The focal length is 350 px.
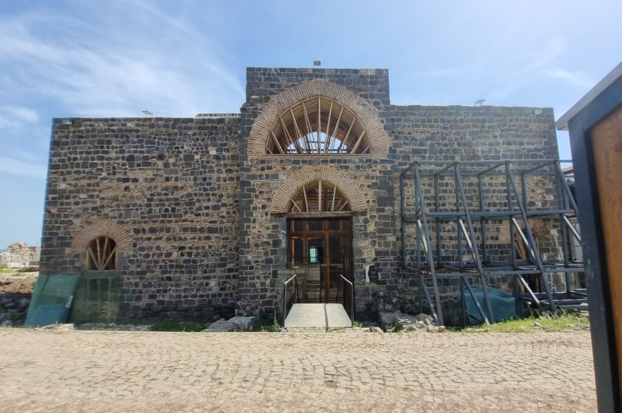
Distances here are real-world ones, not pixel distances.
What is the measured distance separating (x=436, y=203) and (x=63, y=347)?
914cm

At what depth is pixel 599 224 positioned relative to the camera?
200 centimetres

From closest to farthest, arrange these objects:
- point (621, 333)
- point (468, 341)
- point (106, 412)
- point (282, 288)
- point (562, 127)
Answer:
point (621, 333), point (562, 127), point (106, 412), point (468, 341), point (282, 288)

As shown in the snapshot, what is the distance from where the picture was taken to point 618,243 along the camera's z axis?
189 cm

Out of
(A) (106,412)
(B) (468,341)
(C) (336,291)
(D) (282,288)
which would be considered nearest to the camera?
(A) (106,412)

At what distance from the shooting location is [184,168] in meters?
10.3

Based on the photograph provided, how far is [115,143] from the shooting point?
10.4 m

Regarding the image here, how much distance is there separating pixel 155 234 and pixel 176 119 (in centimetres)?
339

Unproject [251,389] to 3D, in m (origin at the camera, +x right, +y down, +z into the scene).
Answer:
(-0.65, 2.00, 3.89)

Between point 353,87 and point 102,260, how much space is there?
8.76 m

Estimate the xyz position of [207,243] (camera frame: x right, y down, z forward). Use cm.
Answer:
(-295, 105, 1009)

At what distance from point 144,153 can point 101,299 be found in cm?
425

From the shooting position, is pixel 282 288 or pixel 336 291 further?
pixel 336 291

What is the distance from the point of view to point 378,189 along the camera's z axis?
32.2 feet

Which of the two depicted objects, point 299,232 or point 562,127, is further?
point 299,232

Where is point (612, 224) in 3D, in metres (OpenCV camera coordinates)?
(1.64, 0.10, 1.93)

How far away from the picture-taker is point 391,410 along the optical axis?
338cm

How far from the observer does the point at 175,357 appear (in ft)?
16.5

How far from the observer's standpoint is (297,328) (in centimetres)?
719

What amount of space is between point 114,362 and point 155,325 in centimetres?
458

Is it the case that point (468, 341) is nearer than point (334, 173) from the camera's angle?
Yes

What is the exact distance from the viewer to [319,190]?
962 centimetres

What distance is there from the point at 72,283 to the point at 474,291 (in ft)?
36.4
